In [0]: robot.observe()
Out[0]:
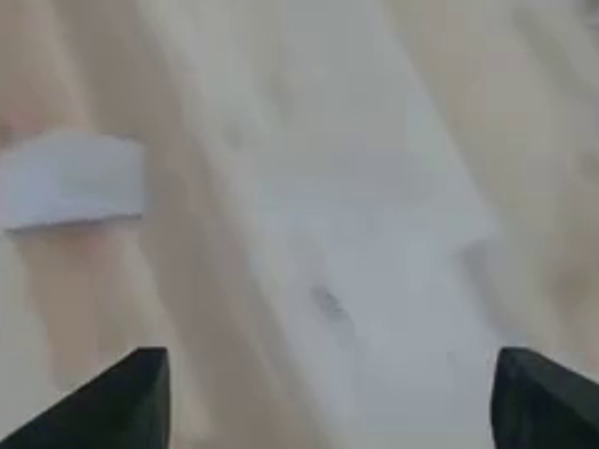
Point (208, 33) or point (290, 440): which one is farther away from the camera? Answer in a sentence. The farther one is point (208, 33).
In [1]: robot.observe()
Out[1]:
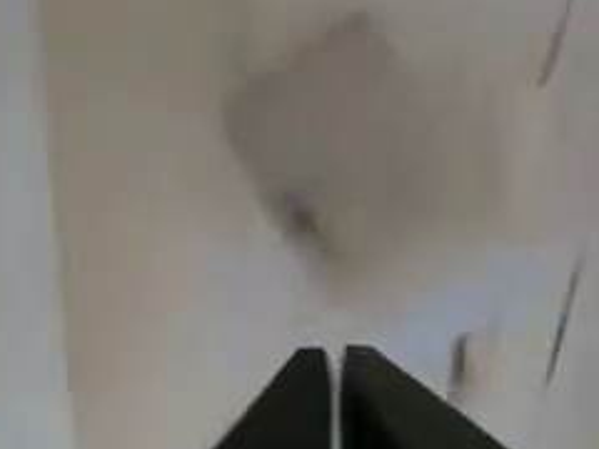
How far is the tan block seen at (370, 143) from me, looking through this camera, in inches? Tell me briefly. Somewhere near 5.7 inches.
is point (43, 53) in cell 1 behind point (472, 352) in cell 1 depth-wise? no
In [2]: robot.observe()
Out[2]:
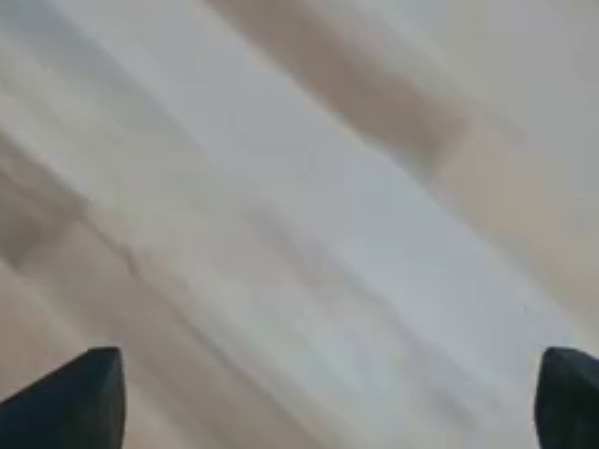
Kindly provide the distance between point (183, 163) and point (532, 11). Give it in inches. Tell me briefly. ~6.1 inches
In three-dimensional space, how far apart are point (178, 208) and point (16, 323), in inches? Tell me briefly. Around 3.0 inches.
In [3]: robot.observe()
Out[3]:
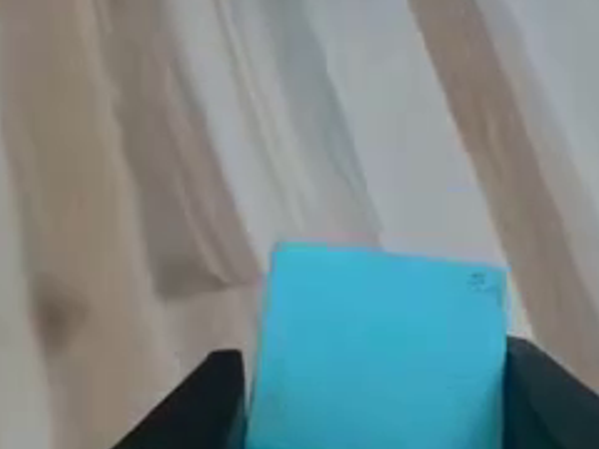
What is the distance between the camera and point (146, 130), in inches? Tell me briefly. Estimated at 12.4 inches.
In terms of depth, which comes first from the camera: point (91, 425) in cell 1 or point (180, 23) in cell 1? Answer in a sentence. Point (180, 23) in cell 1 is closer to the camera.
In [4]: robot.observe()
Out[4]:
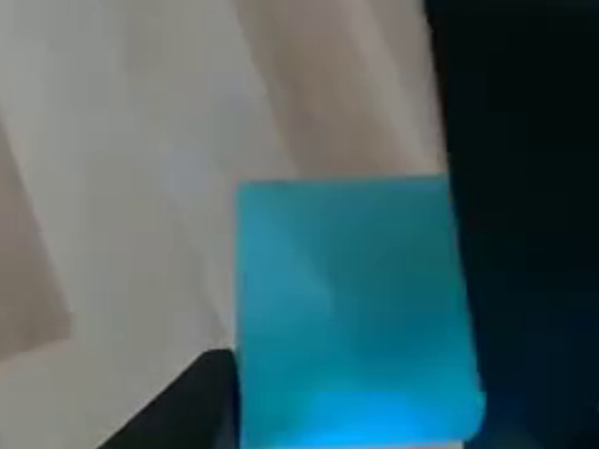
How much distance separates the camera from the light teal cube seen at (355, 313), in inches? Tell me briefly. About 3.9 inches.
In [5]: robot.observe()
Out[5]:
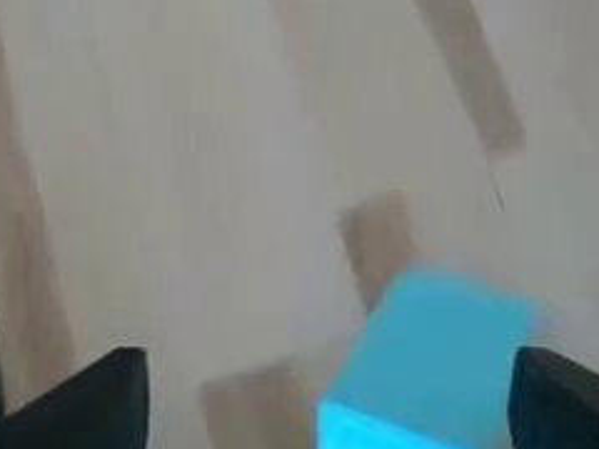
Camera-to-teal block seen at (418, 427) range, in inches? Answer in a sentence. The teal block seen at (418, 427) sits about 5.3 inches away.
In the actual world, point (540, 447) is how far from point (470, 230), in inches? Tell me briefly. About 3.1 inches.
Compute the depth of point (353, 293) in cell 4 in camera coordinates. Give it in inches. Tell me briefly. Roughly 4.0 inches.
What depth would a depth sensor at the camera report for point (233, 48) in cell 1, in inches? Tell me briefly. About 5.3 inches from the camera.
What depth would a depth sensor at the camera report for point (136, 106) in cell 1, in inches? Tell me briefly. Estimated at 5.4 inches.
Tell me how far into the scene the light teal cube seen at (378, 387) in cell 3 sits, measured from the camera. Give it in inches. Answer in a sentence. I'd estimate 3.7 inches.
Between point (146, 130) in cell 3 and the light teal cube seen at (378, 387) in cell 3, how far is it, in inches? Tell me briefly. Approximately 9.4 inches.
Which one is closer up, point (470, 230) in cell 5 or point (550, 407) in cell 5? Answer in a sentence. That would be point (550, 407) in cell 5.
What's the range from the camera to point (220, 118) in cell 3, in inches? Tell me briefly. Around 12.6 inches.
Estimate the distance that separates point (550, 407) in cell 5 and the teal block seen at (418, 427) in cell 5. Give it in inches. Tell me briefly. roughly 1.7 inches
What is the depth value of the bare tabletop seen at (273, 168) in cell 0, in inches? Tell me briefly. About 12.7 inches from the camera.
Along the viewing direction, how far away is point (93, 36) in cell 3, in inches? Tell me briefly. 12.9 inches.
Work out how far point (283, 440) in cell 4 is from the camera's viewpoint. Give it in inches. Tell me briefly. Somewhere near 3.8 inches.
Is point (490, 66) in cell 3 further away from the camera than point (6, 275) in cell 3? yes
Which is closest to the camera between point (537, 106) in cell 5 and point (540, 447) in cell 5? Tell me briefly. Point (540, 447) in cell 5, it seems.
